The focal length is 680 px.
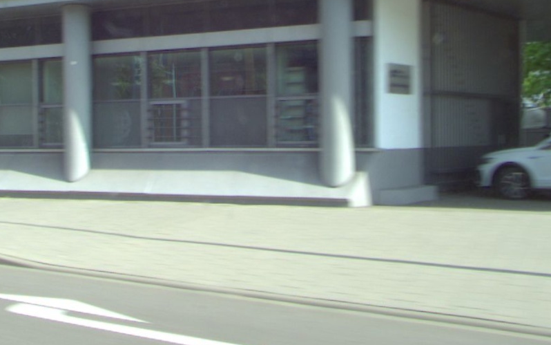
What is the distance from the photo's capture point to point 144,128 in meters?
15.3

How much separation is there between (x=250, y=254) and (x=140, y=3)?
8.21 m

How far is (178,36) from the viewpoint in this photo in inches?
584

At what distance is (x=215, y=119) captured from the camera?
15.0 m

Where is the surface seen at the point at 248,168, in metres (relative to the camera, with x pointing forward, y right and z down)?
(14.24, -0.58, -0.08)

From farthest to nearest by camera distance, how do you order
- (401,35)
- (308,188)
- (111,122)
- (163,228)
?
(111,122) > (401,35) > (308,188) > (163,228)

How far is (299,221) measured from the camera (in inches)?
459

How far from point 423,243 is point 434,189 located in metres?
5.18

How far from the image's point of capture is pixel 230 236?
10.2 meters

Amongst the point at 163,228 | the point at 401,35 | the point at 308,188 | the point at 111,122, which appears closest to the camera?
the point at 163,228

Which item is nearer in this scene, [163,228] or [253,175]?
[163,228]

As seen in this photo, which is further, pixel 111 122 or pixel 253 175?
pixel 111 122

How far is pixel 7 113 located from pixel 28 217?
18.6 ft

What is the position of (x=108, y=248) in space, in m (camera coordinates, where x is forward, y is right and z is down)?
(9.27, -2.32, 1.02)

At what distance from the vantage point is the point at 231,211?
506 inches

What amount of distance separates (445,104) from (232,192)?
17.7ft

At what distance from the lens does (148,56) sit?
15291 mm

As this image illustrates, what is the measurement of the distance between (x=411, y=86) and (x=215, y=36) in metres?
4.29

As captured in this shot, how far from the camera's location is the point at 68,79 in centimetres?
1495

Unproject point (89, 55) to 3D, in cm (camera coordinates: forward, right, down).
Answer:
(1519, -430, -259)

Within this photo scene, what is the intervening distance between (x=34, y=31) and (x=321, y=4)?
24.2ft

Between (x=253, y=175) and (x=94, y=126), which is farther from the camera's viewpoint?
(x=94, y=126)

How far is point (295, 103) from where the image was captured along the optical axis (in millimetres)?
15176
